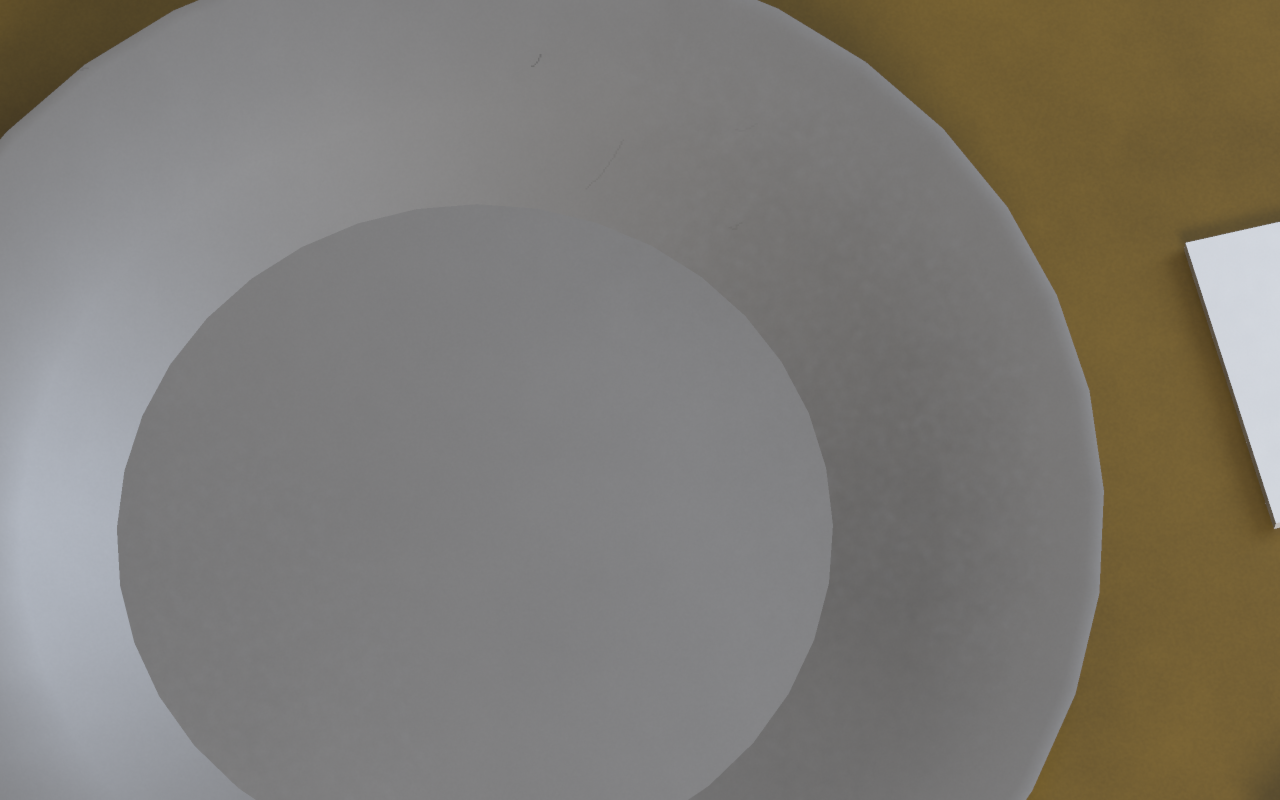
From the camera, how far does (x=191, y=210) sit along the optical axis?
1.01 metres

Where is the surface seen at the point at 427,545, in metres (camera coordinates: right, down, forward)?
(-0.043, 0.030, 0.992)

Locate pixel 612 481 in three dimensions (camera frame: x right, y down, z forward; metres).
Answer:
(-0.006, 0.017, 0.998)

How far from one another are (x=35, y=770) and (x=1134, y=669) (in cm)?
22.2

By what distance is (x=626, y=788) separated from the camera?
3.188ft

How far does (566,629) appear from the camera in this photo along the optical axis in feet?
3.23

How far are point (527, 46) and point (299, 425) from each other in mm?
95

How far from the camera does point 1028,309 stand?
996 millimetres

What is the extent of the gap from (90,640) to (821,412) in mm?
157

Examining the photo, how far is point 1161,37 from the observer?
3.427 feet

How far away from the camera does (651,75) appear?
1.02m

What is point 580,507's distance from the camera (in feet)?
3.27

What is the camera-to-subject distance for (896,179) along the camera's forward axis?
1011 millimetres

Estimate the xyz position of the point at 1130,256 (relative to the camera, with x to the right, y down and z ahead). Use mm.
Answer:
(103, -30, 1024)

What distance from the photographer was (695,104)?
1022 millimetres

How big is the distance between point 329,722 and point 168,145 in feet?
0.42

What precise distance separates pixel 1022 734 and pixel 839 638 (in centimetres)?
4.6

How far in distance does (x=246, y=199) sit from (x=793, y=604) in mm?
144
